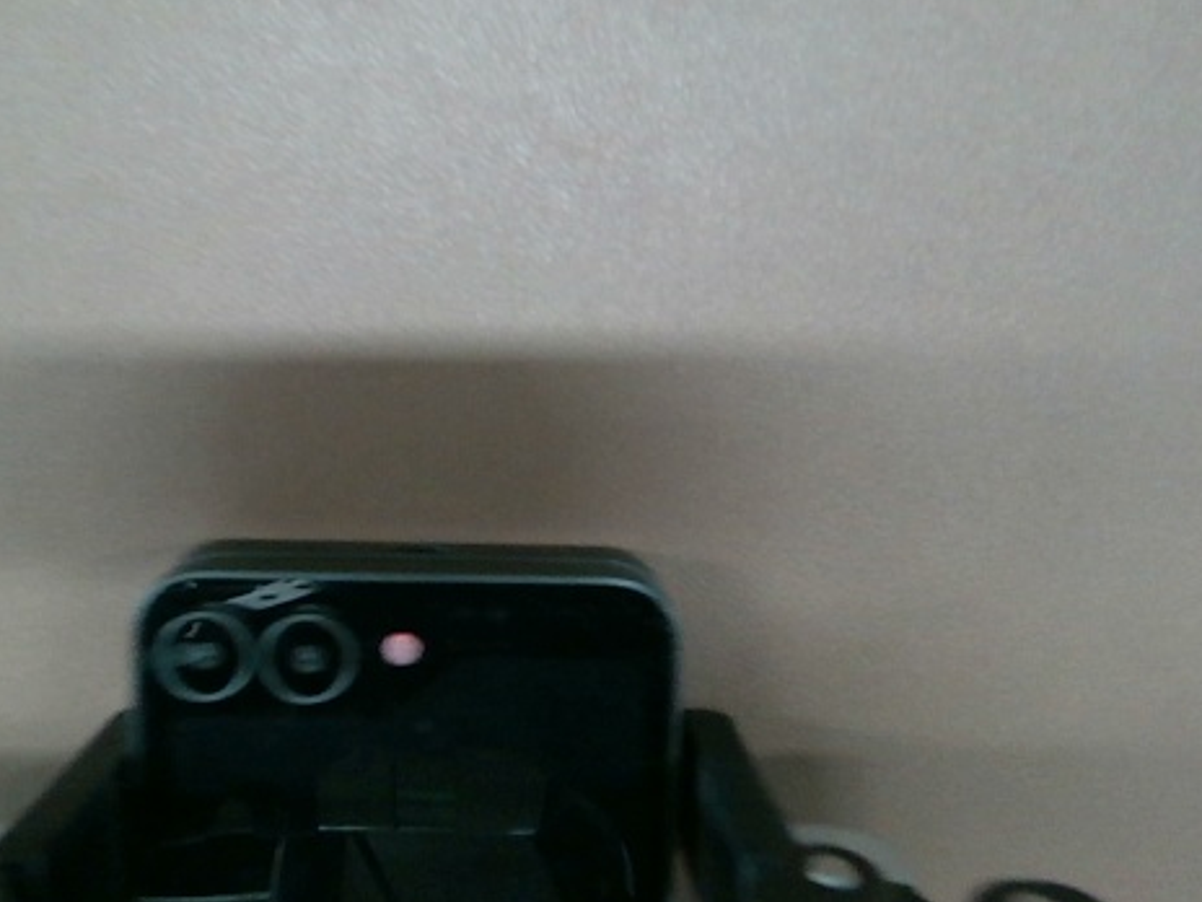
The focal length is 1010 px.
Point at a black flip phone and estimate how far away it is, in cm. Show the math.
Position in the image: (405, 752)
Edges: (133, 758), (674, 758)
Size in pixels = 674 - 133 = 541 px
Physical size ≈ 7.0 cm
Depth = focal length · physical size / size in pixels = 1010 · 7.0 / 541 = 13.1 cm
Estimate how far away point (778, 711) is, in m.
0.146
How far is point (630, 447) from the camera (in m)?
0.141
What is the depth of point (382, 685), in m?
0.128
